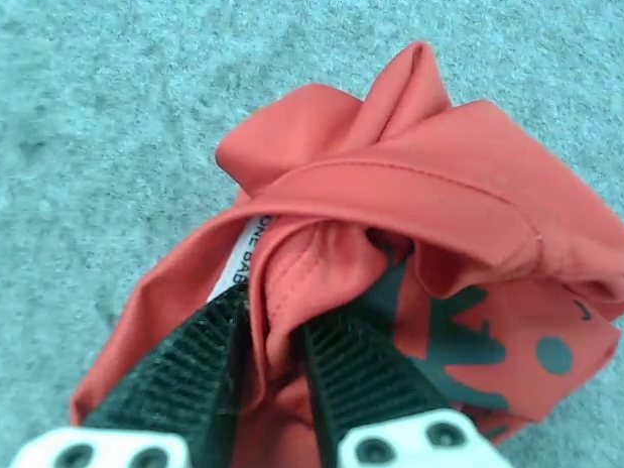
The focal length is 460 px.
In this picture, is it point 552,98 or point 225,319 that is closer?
point 225,319

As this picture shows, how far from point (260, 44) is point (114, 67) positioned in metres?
0.06

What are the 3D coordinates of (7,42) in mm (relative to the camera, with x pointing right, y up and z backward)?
(-112, 70, -166)

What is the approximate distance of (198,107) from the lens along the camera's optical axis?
0.18 m

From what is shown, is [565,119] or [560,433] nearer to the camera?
[560,433]

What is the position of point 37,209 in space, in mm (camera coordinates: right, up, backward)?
(-90, 8, -150)

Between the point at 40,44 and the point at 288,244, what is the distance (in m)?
0.13

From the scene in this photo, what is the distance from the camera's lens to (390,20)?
220 mm

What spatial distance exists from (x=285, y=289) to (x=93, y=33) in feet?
0.44

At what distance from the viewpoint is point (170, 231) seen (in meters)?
0.16

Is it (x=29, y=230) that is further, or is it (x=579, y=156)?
(x=579, y=156)

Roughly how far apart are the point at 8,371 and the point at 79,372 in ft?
0.06

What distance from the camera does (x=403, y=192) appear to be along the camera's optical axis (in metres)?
0.11

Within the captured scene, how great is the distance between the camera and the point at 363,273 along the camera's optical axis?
0.12 m

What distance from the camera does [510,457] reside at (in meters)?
0.16

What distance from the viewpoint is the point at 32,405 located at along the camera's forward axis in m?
0.13

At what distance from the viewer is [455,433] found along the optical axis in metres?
0.08

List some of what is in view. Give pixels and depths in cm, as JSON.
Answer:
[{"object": "red shirt", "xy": [413, 215], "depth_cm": 10.6}]
